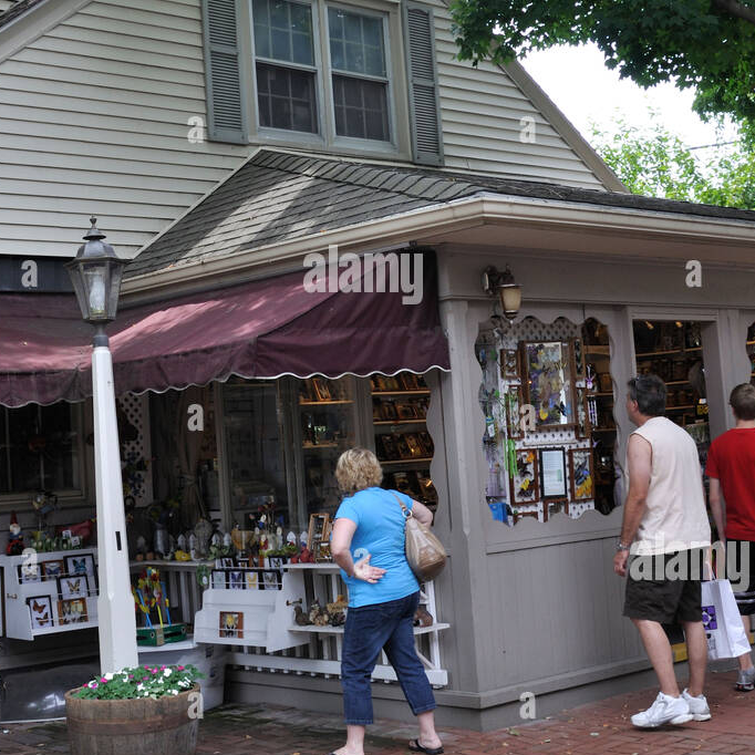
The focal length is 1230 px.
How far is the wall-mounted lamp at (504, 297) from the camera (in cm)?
806.2
